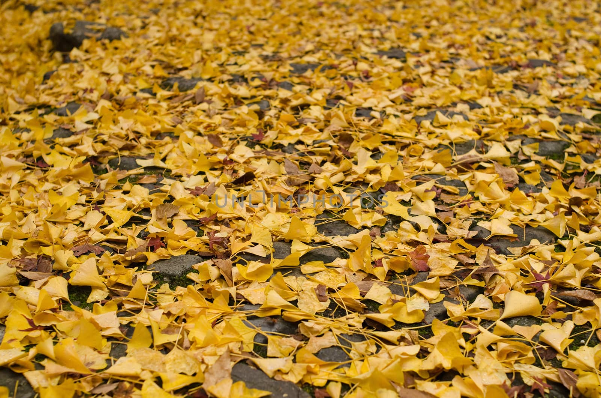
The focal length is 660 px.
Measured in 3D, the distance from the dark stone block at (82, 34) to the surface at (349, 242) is 1.49 m.
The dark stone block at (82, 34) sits 2.35 m from the camera.
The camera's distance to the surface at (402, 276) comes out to 1.29 m.
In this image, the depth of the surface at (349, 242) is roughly 1.34 m.
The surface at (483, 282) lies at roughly 1.27 m from the camera.
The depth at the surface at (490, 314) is 1.21 m.
